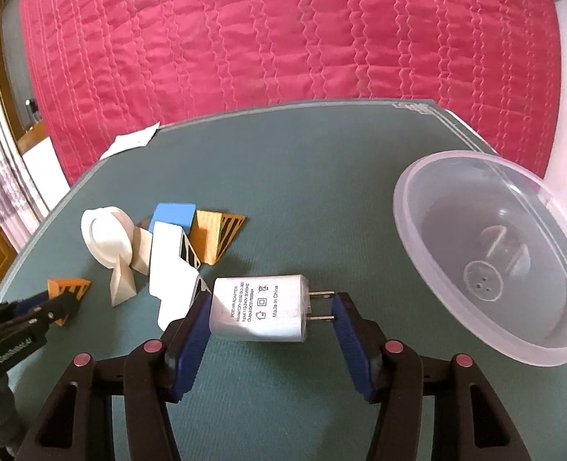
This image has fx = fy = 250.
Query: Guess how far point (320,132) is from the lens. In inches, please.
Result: Depth: 13.9 in.
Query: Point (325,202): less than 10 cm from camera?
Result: no
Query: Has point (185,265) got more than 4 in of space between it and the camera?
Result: yes
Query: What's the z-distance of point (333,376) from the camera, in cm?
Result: 12.3 cm or so.
